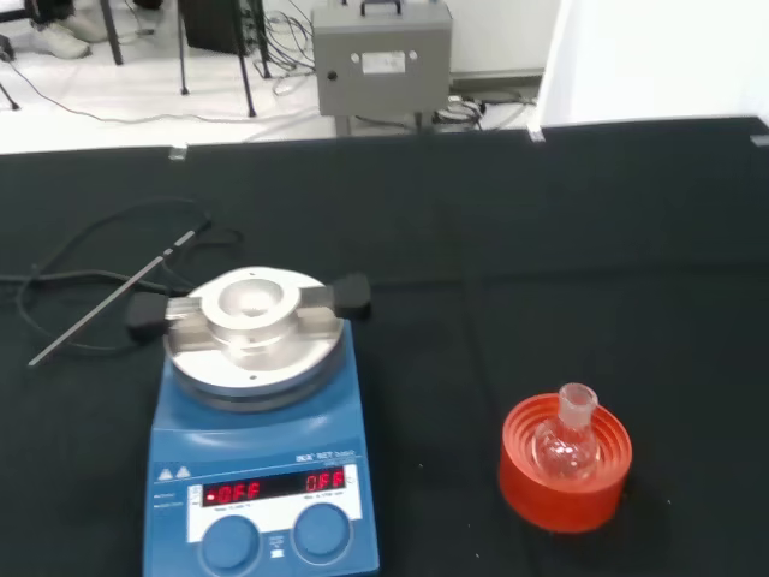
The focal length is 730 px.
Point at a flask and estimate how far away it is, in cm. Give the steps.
Pixel: (566, 439)
Endpoints: (565, 385), (565, 480)
Apparent size = 480 - 385 = 95 px
Actual size: about 7.2 cm
Distance from the camera = focal length * actual size / apparent size = 730 * 7.2 / 95 = 55.3 cm
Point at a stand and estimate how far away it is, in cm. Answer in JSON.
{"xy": [562, 510], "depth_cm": 53.2}
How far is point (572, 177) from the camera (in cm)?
93.8
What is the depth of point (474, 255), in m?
0.81
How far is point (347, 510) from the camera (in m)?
0.52
